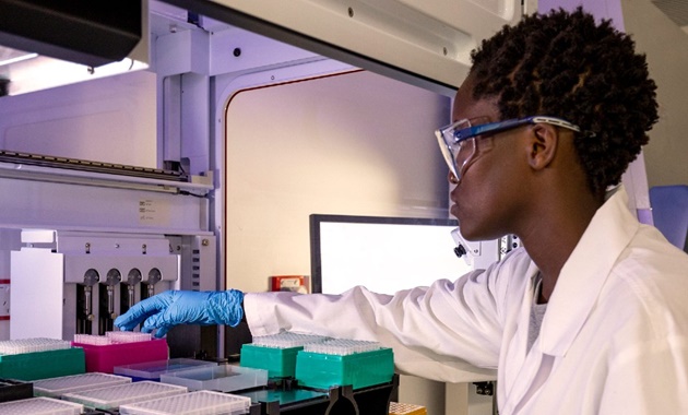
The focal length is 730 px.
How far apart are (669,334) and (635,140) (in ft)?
1.28

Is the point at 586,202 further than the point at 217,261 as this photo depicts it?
No

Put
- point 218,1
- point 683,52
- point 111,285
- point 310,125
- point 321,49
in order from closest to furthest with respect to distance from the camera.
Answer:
point 218,1, point 321,49, point 111,285, point 310,125, point 683,52

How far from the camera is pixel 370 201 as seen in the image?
3.46 m

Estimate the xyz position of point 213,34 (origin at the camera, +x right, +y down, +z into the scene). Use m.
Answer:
(-0.50, -0.67, 2.82)

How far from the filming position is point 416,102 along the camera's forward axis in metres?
3.93

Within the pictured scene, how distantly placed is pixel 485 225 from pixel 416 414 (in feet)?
1.99

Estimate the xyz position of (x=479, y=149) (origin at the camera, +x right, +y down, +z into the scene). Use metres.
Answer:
(0.25, -0.11, 1.34)

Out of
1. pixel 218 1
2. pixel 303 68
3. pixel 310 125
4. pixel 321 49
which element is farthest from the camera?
pixel 310 125

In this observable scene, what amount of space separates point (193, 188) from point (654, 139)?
2.72m

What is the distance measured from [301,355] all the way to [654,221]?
2612 millimetres

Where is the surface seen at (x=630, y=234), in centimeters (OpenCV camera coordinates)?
(49, 5, 124)

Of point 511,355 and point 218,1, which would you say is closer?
point 218,1

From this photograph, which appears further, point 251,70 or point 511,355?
point 251,70

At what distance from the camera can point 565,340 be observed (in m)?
1.23

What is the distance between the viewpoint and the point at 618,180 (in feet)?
4.37

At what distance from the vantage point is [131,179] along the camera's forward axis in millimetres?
2359

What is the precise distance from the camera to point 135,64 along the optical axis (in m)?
1.15

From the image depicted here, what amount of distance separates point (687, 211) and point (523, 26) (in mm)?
2454

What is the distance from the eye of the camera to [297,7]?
119 centimetres

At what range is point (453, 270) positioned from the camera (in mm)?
3436

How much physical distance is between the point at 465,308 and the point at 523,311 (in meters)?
0.30

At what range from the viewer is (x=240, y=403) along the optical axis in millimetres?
1279
